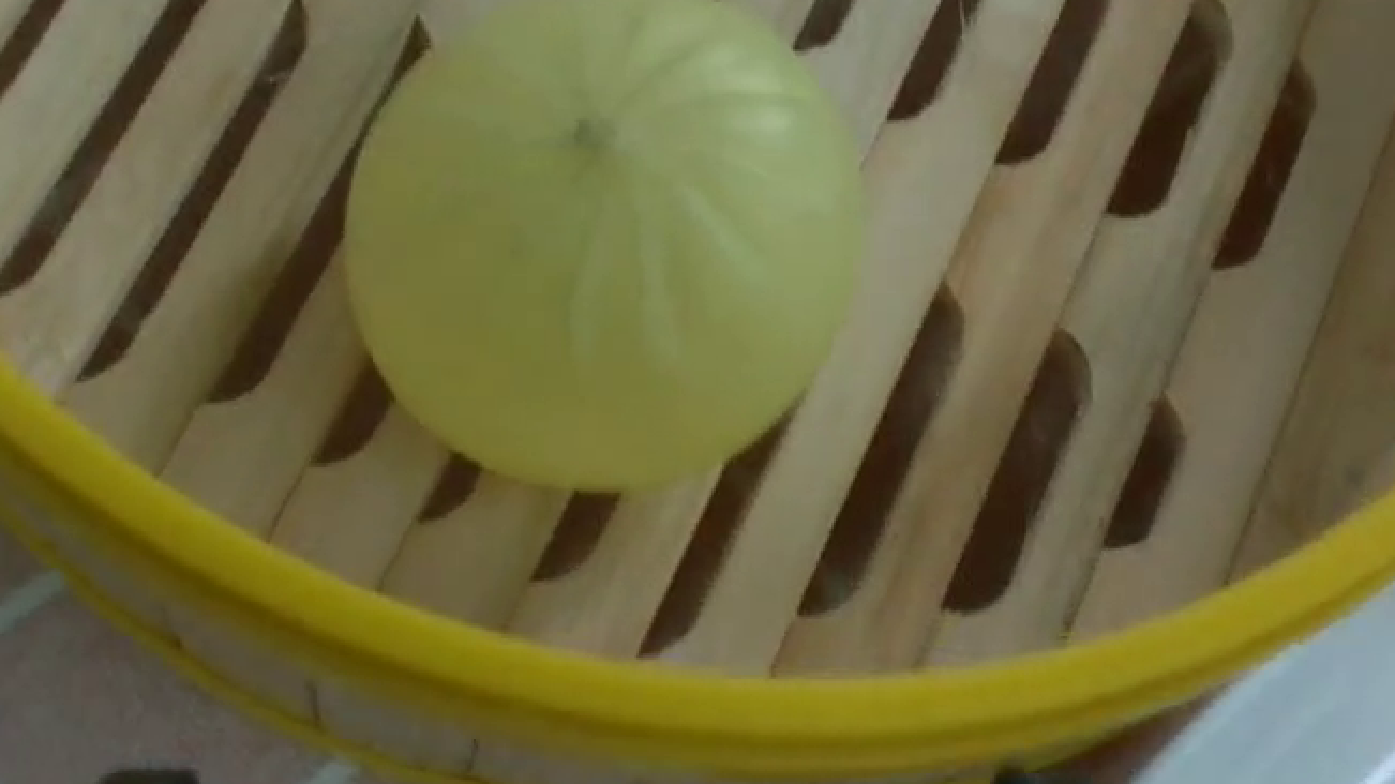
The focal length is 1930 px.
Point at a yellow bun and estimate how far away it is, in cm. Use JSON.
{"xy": [607, 232], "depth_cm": 18.9}
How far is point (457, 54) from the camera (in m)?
0.20
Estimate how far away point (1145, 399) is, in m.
0.23
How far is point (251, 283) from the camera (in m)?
0.22
